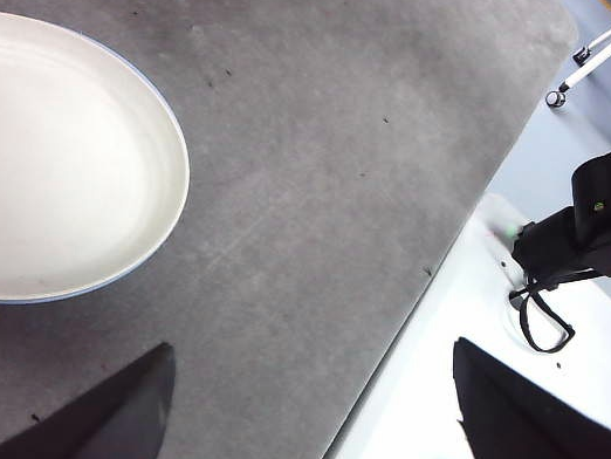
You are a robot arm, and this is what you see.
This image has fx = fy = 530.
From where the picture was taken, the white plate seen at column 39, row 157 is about thirty-four centimetres away.
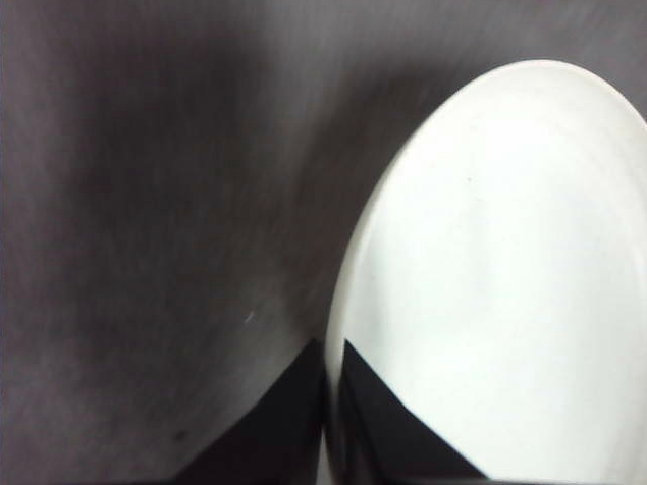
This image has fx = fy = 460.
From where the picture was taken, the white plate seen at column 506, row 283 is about seventeen centimetres away.
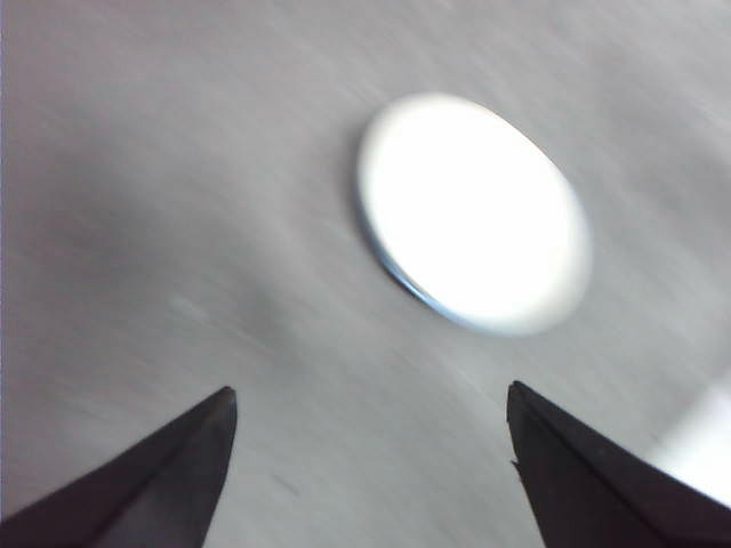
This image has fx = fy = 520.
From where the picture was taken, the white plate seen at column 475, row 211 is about forty-six centimetres away.
